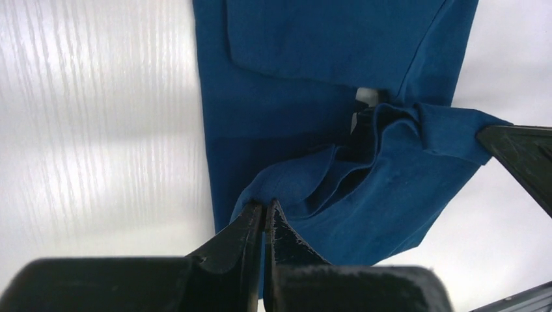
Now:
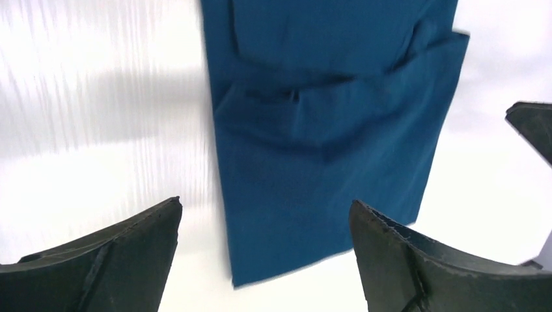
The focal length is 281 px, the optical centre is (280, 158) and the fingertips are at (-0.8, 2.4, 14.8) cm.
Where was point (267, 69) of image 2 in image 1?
[263, 77]
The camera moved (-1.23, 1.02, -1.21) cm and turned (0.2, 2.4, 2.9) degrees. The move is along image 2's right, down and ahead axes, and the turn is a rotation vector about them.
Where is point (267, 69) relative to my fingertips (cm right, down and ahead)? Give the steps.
Match in image 1: (263, 77)
Lens distortion: small
With the camera's turn undone = (263, 77) rotated by (-0.2, -2.4, -2.9) degrees = (247, 79)
Disparity in x = 247 - 267 = -20 px
Pixels from centre = 247 - 280 = -33 px
Depth = (focal length * move right - pixels from centre * move ahead) / disparity = (281 * (-1.23) - (-33) * (-1.21)) / (-20) = (-345.63 - 39.93) / (-20) = -385.56 / (-20) = 19.3 cm
Right of the camera = (x - centre x) * depth / focal length = (267 - 280) * 19.3 / 281 = -0.9 cm
Down from the camera = (y - centre y) * depth / focal length = (69 - 158) * 19.3 / 281 = -6.1 cm
From the fingertips = (right, down, depth) - fingertips = (-0.9, -6.1, 19.3) - (-0.8, 2.4, 14.8) = (-0.1, -8.5, 4.5) cm
Would closing now pinch that exact spot? no
